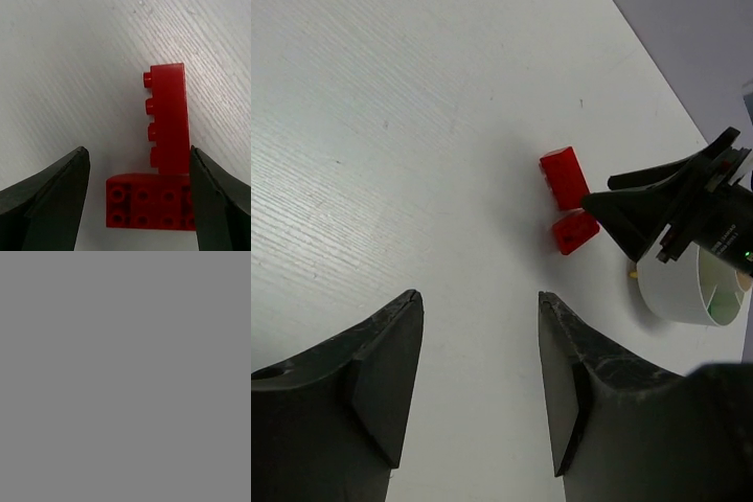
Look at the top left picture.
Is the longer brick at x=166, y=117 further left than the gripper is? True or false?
False.
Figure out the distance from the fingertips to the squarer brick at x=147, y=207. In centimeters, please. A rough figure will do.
6 centimeters.
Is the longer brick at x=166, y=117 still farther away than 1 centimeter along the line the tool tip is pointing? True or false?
True.
